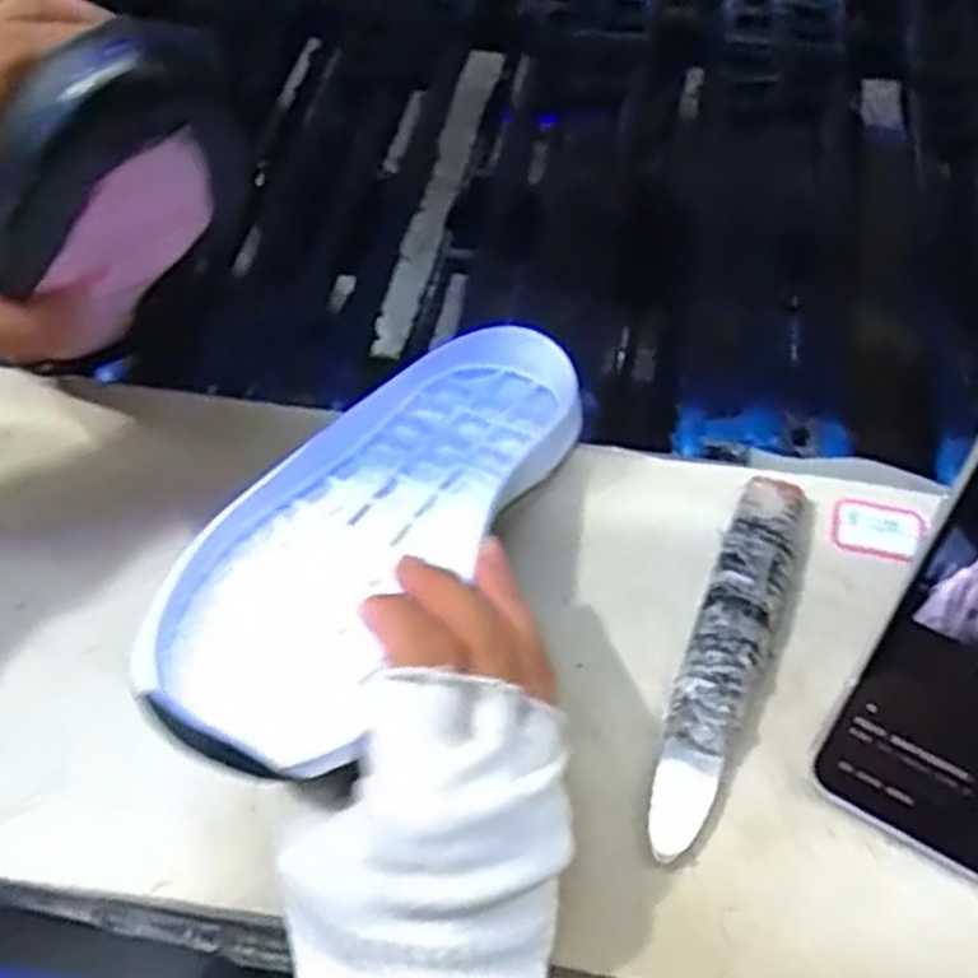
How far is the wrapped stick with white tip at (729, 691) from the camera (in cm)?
37.9
